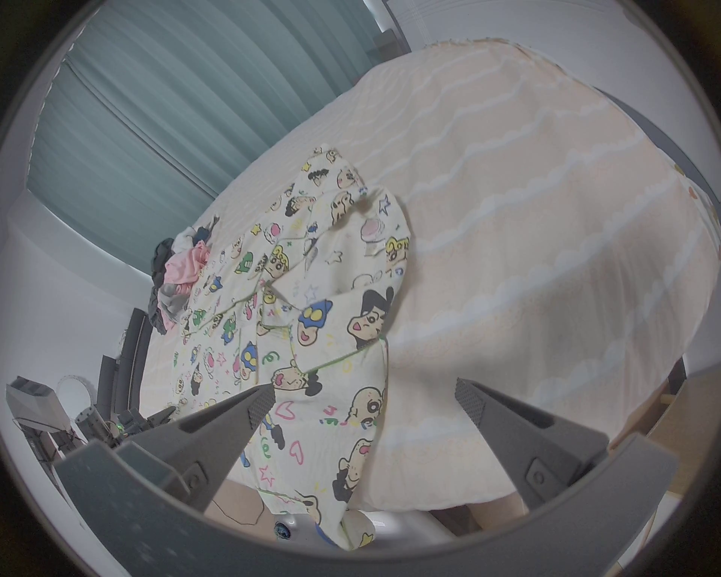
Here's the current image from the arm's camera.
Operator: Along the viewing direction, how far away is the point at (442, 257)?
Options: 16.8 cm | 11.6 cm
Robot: 16.8 cm
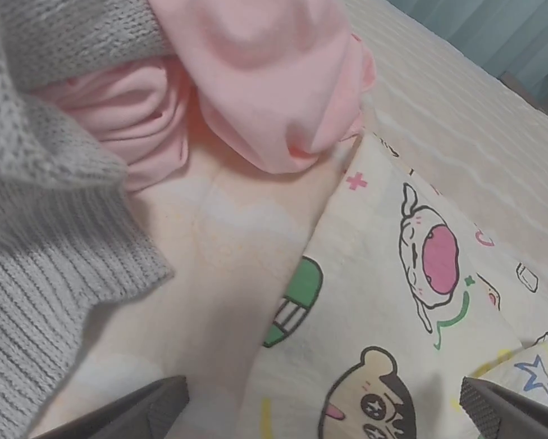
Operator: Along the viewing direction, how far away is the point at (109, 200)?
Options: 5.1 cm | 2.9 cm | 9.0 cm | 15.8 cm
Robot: 9.0 cm
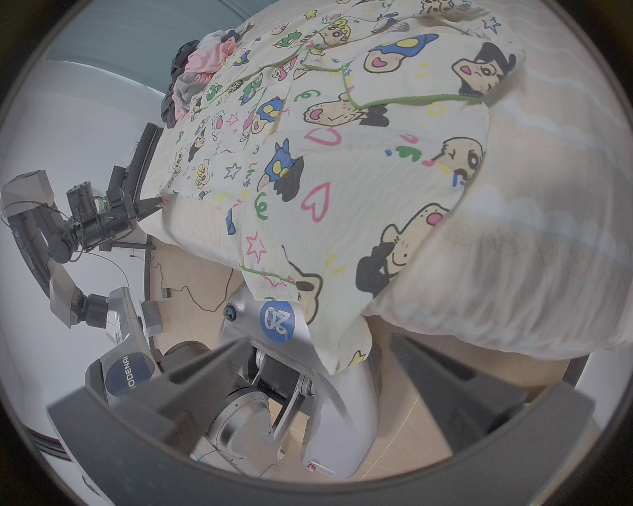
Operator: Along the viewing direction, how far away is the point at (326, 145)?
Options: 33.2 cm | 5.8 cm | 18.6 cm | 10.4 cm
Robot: 10.4 cm
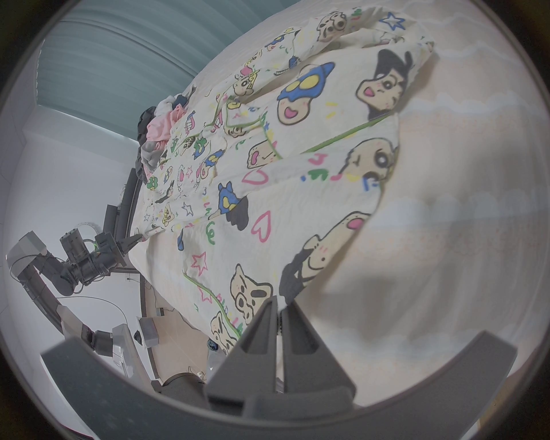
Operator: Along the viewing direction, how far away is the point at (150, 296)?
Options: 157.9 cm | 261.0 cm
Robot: 157.9 cm
